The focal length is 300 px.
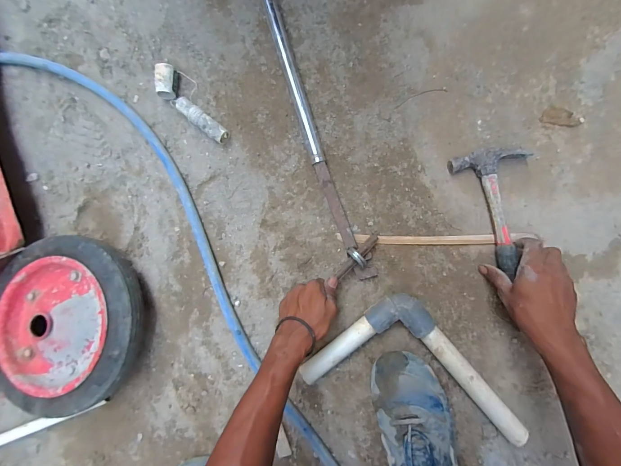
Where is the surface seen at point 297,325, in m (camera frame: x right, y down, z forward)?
(-0.018, 0.130, 0.424)

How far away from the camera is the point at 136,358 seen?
54.7 cm

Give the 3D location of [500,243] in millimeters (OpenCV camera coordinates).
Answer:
(289, 16, 462)

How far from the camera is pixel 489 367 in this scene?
47.2cm

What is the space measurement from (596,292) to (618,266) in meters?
0.049

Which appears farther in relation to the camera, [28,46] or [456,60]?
[28,46]

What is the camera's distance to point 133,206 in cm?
56.3

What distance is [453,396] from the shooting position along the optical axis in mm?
479

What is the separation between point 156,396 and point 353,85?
2.122ft

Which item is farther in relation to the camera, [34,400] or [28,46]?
[28,46]

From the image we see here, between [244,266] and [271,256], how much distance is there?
53 mm

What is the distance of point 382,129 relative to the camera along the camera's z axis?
504 mm

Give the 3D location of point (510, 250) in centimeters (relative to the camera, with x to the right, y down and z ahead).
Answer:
(29.7, 2.6, 45.2)

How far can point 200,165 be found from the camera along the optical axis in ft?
1.786

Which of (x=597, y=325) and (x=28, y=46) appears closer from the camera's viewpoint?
(x=597, y=325)

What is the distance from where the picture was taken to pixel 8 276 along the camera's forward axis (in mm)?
530

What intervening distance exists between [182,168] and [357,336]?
420mm

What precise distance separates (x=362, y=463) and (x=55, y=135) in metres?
0.803

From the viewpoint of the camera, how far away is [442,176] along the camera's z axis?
49.1 cm

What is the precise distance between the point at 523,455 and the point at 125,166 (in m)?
0.823

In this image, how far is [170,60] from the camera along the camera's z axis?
553 mm
